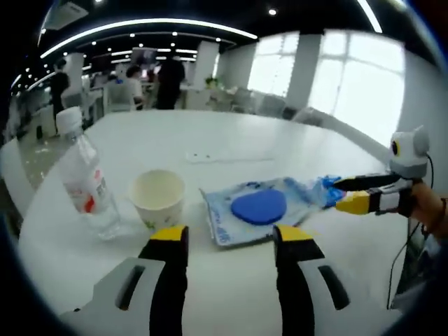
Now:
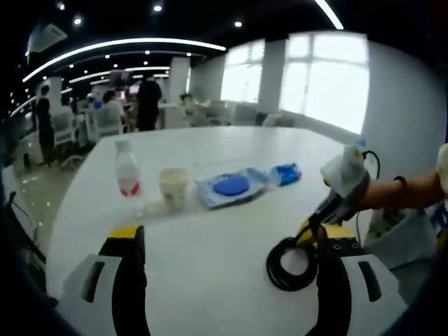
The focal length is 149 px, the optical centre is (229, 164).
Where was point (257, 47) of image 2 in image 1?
[291, 39]
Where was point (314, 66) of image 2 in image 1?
[348, 67]
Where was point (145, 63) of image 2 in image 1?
[172, 45]
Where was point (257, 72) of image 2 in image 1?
[289, 65]
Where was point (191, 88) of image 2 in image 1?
[218, 73]
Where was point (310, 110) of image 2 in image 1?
[340, 112]
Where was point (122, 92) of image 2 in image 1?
[144, 70]
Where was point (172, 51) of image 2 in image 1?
[201, 35]
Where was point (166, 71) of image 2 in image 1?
[194, 55]
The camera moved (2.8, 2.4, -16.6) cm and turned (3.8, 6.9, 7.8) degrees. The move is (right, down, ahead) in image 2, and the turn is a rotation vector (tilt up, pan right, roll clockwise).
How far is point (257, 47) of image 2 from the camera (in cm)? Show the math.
Same point in image 1: (291, 39)
Lens distortion: too large to triangulate
Depth ~ 278.0 cm
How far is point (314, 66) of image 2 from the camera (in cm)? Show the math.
Same point in image 1: (348, 67)
Lens distortion: too large to triangulate
Depth ~ 186.1 cm
